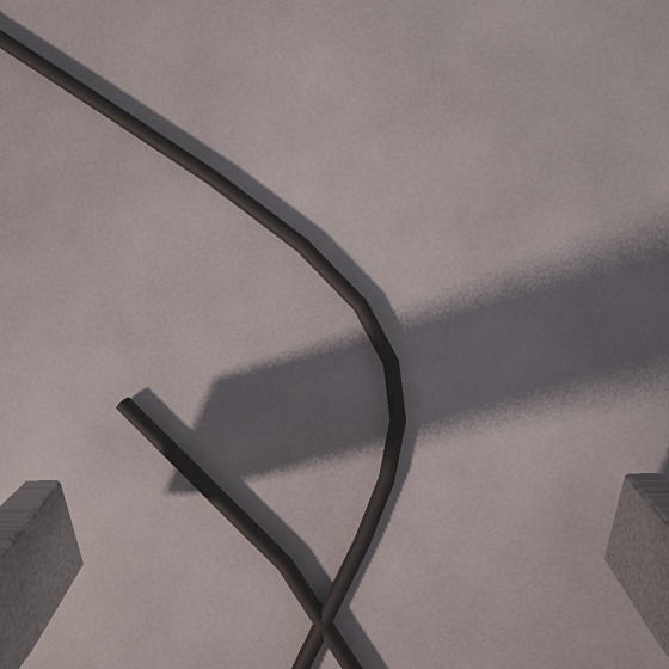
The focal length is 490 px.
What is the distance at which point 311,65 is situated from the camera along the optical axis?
0.399 feet

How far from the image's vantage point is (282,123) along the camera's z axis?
121 millimetres

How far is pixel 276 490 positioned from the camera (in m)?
0.118

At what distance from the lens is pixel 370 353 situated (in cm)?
11.8

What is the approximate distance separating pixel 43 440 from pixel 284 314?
0.220ft

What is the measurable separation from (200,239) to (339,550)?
82mm

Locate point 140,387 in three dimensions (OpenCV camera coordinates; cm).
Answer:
(-4.7, 1.3, 12.0)

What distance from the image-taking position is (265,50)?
12.2 centimetres

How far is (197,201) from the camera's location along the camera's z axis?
12.2cm

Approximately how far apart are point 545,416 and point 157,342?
0.310 feet

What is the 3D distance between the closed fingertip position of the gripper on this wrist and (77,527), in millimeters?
68

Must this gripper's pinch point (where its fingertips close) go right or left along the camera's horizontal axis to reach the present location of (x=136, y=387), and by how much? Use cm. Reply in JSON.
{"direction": "left", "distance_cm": 5.0}

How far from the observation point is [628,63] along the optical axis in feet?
0.387

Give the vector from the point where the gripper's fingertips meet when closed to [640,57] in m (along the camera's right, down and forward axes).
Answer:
(0.072, -0.104, 0.018)

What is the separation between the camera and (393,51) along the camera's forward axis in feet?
0.396

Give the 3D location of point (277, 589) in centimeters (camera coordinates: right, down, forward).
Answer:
(-1.3, 6.0, 11.7)

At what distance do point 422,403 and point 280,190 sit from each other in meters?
0.062

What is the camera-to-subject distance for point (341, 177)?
0.120 metres

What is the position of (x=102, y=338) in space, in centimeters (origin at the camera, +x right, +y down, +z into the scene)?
(-5.7, 0.1, 12.1)

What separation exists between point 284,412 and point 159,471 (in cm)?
3.4
